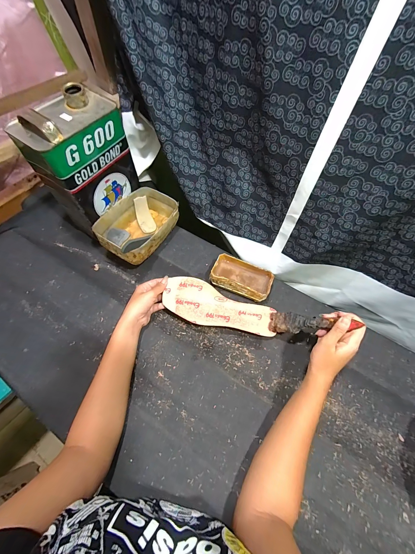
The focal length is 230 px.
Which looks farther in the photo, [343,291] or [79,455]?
[343,291]

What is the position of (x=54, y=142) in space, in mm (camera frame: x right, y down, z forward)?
(-240, -211, 359)

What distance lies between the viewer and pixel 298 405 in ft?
1.158

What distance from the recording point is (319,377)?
35.2 centimetres

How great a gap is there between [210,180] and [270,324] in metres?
0.393

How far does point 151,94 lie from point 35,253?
0.426 meters

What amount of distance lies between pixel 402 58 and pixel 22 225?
77.7cm

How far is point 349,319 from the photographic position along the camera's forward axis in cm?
35.7

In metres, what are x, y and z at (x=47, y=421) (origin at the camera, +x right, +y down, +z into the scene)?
(-0.251, 0.227, 0.360)

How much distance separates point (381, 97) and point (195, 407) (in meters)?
0.564

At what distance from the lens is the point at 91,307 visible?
1.544ft

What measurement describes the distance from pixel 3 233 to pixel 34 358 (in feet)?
1.077

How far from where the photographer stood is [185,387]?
40.6cm

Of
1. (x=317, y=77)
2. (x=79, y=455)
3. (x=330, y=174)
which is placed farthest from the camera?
(x=330, y=174)

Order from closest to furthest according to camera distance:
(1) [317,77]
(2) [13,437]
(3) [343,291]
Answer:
(1) [317,77] → (3) [343,291] → (2) [13,437]

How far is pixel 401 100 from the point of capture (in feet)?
1.094

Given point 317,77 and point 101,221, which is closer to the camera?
point 317,77

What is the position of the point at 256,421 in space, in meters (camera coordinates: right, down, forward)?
(0.083, 0.244, 0.386)

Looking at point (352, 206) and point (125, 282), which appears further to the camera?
point (125, 282)

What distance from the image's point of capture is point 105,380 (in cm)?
36.3

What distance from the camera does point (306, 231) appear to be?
531mm

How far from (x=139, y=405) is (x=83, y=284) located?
0.275 metres

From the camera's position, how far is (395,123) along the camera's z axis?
35.2 cm
